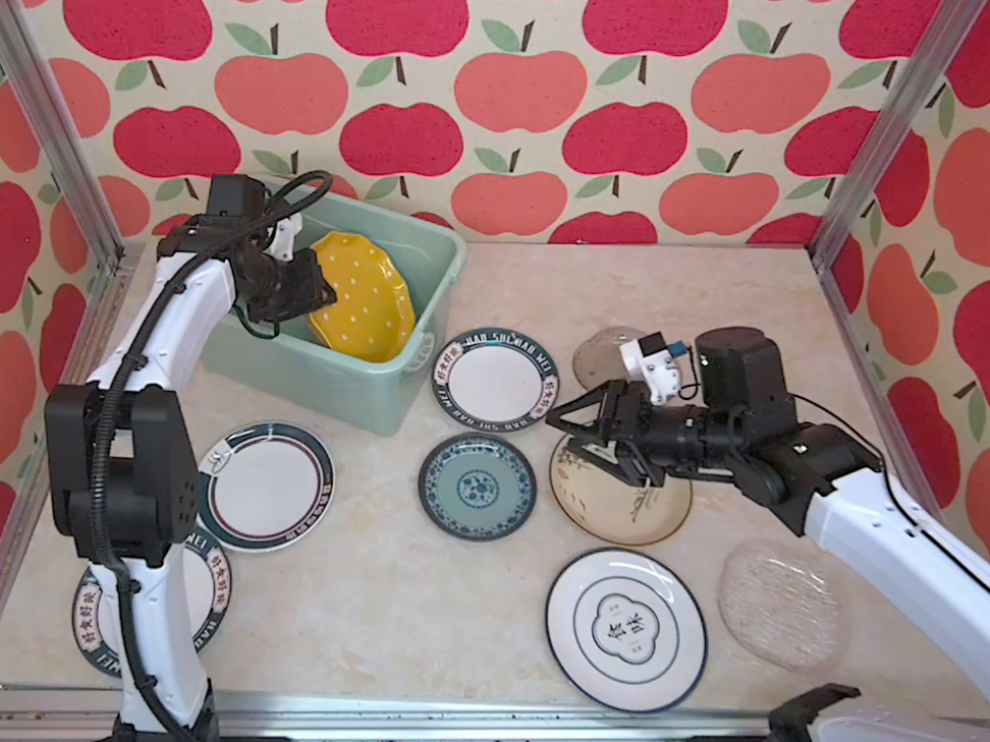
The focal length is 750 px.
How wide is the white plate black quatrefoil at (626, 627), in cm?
18.2
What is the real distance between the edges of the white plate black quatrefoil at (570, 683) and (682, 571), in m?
0.182
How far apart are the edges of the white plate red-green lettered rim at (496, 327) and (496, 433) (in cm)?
17.3
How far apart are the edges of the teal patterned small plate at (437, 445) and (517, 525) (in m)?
0.144
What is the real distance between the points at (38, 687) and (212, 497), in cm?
27.1
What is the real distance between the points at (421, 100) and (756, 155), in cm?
52.1
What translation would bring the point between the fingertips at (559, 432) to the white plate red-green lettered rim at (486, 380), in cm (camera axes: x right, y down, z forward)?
-5.2, -3.0, 29.9
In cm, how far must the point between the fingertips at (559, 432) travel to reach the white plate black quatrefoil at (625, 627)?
25.8
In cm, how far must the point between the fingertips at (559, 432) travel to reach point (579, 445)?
2.9
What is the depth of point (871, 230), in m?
1.152
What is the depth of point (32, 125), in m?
1.051
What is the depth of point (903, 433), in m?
1.071
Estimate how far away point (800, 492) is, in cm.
56.3
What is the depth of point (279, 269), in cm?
83.6
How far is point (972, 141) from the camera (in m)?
0.928
